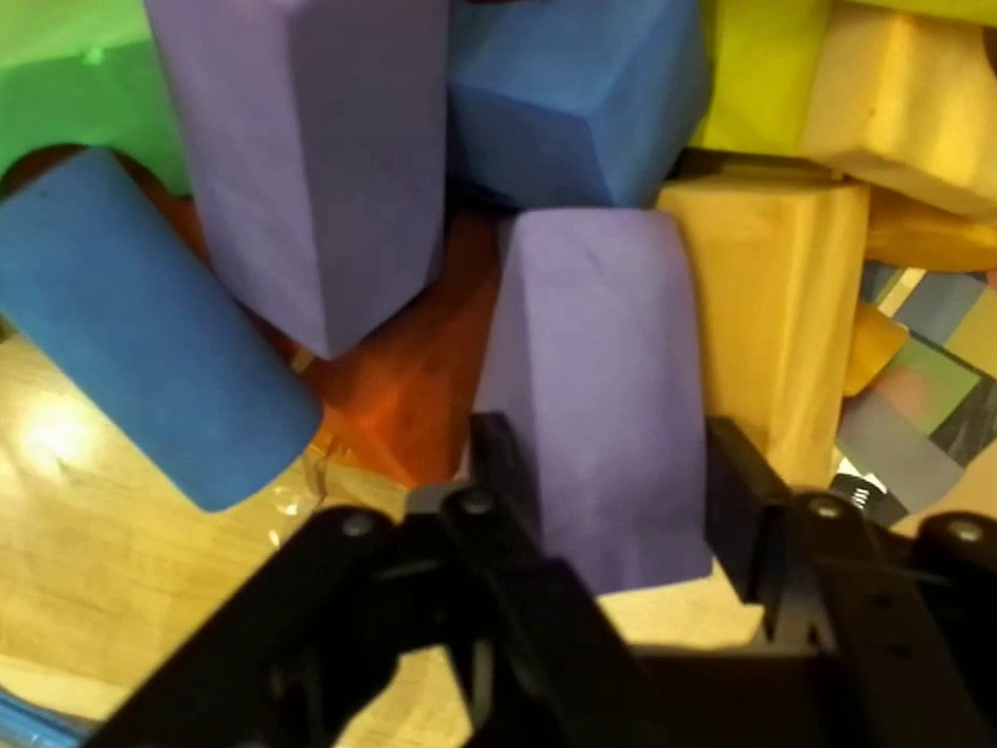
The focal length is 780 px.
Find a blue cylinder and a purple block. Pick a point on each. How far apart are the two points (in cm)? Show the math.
Blue cylinder: at (136, 327), depth ≈ 16.4 cm
Purple block: at (612, 350), depth ≈ 15.4 cm
Difference in the image plane ≈ 9.9 cm
Depth difference = 16.4 − 15.4 = 1.0 cm
Total distance = √(difference in the image plane² + depth difference²) = √(9.9² + 1.0²) = 10.0 cm
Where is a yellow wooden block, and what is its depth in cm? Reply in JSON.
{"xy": [772, 317], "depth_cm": 16.1}
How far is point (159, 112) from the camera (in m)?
0.169
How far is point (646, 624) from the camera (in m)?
0.309
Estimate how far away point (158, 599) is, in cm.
28.7
